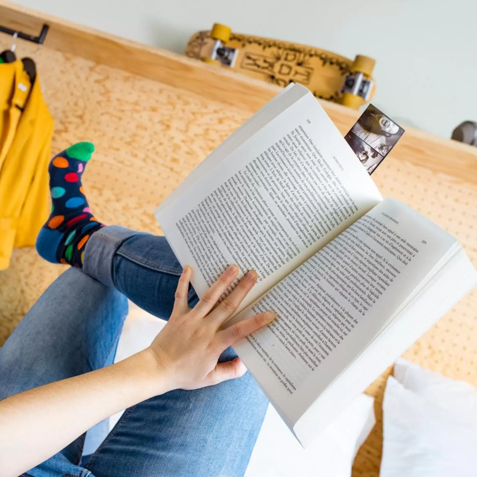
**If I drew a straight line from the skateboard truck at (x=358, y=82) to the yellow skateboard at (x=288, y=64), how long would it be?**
About 0.27 metres.

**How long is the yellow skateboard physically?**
0.69 metres.

